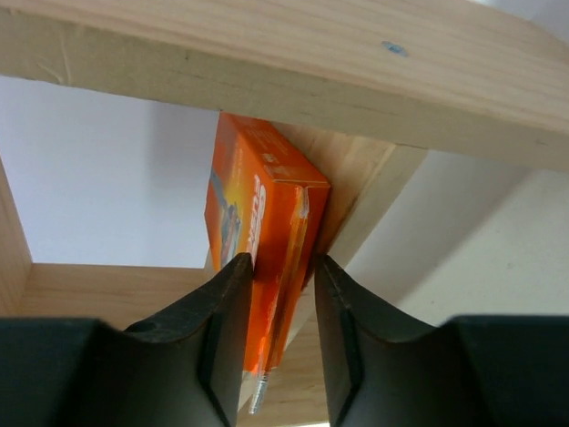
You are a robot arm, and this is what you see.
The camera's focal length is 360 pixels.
Q1. The point at [85, 251] is how far from the camera? Roughly is fine.
A1. Roughly 586 mm.

Q2. 300 mm — is the point at [189, 138] closer than that to the camera? True or false?
A2. false

Q3. Report the depth value at the point at [157, 122]. Roughly is fine.
A3. 440 mm, roughly.

Q4. Using depth, how far is the point at [119, 289] from the point at [189, 138]? Roughly is fine.
A4. 205 mm

Q5. Which one's further back, the point at [448, 70] or the point at [119, 289]?
A5. That would be the point at [119, 289].

